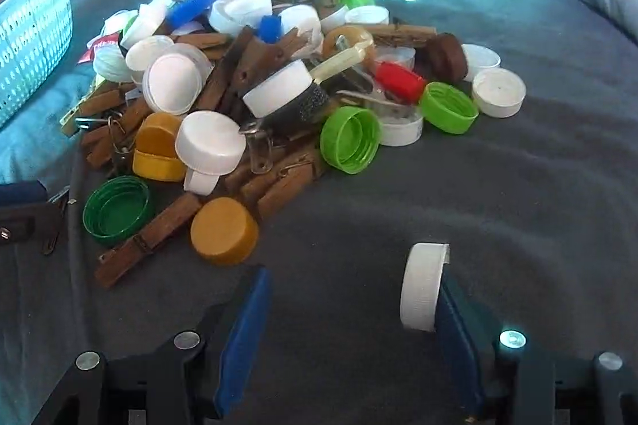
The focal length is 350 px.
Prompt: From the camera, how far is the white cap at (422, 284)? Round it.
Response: It's roughly 10 centimeters from the lens.

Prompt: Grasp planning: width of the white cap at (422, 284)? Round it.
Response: The white cap at (422, 284): about 1 centimeter.

